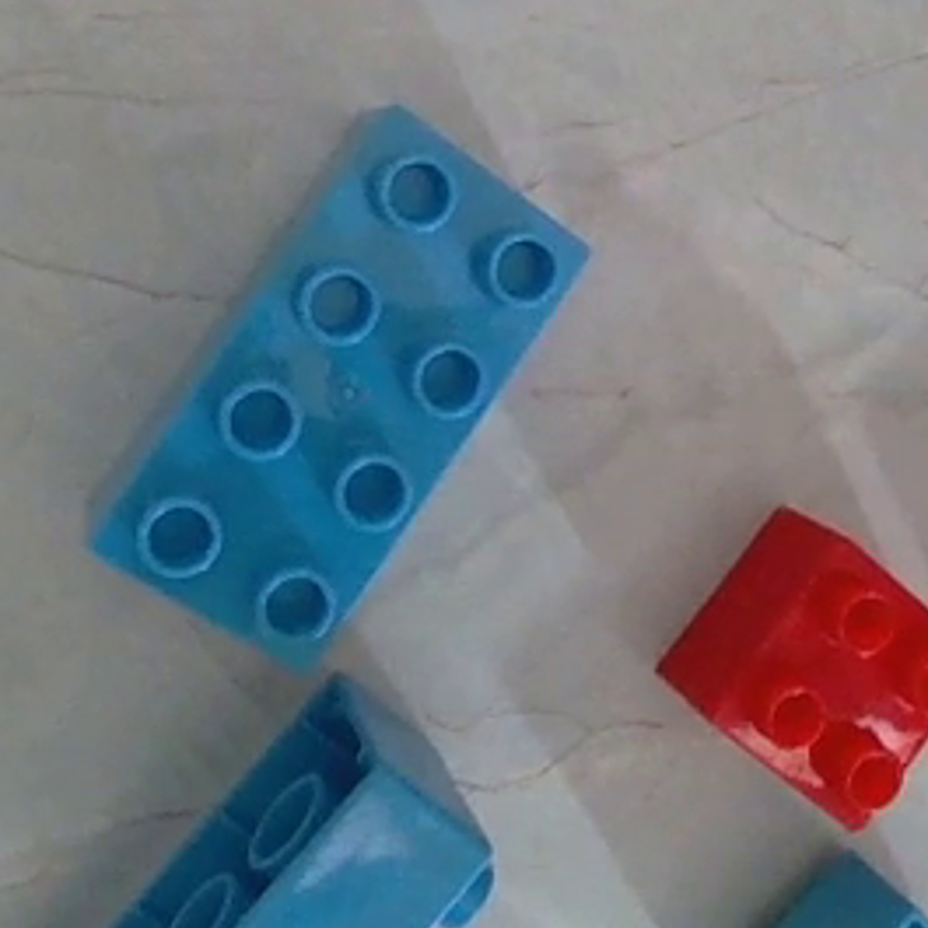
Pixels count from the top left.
The side of the image the long blue lego near (341, 379) must move toward to reach the small red lego near (821, 663) is the right.
The small red lego near (821, 663) is the target; the vertical direction the long blue lego near (341, 379) needs to travel in the image is down.
